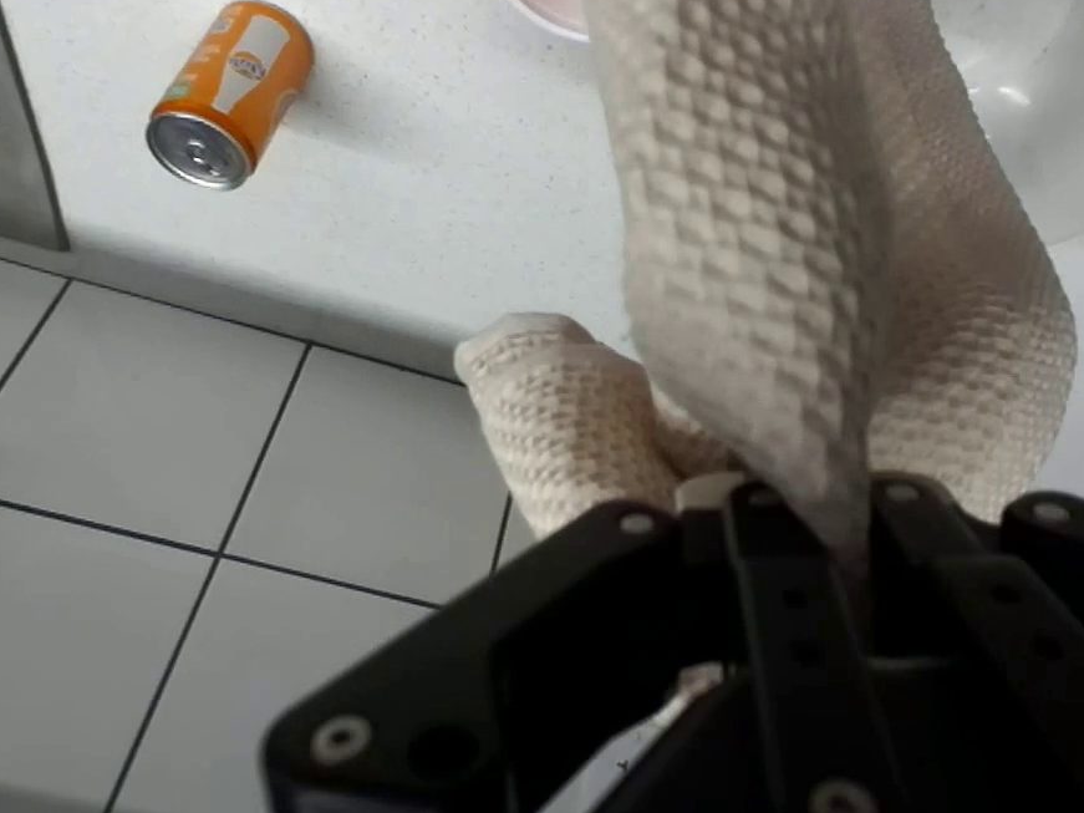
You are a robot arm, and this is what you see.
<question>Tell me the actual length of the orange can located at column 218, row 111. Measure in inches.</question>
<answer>4.5 inches.</answer>
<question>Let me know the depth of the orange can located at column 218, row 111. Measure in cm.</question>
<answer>48.0 centimetres.</answer>
